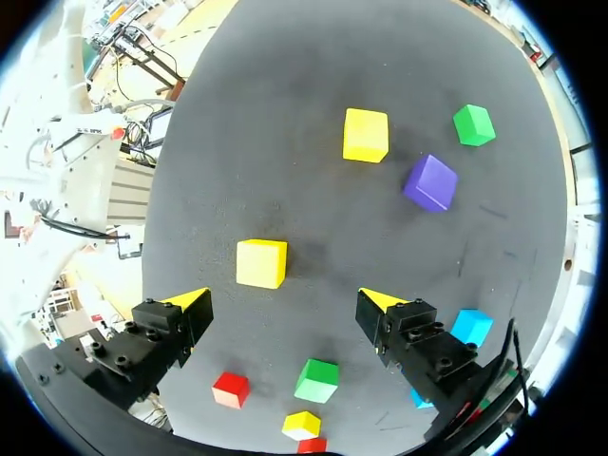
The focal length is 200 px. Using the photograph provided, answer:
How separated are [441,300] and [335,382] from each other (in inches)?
4.53

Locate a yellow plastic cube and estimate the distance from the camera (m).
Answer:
(261, 262), 0.128 m

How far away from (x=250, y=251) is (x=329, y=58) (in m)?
0.196

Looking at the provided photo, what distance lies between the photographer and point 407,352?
50 millimetres

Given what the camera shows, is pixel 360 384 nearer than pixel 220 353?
Yes

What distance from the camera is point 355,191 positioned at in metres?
0.148

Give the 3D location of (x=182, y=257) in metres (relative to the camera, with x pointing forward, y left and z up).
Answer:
(0.177, 0.108, -0.036)

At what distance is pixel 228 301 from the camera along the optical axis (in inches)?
6.60

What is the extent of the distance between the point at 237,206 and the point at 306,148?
2.95 inches

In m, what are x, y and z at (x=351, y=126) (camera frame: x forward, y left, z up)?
(0.119, -0.040, 0.063)

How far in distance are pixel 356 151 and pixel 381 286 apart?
105 millimetres

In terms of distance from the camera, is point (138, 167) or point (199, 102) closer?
point (199, 102)

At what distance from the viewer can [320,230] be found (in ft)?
0.500

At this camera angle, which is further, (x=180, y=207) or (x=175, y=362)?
(x=180, y=207)

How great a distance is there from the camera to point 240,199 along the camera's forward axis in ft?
0.541

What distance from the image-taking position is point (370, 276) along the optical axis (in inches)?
5.70

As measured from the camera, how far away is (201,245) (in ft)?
0.566

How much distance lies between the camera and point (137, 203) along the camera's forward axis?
0.397 meters
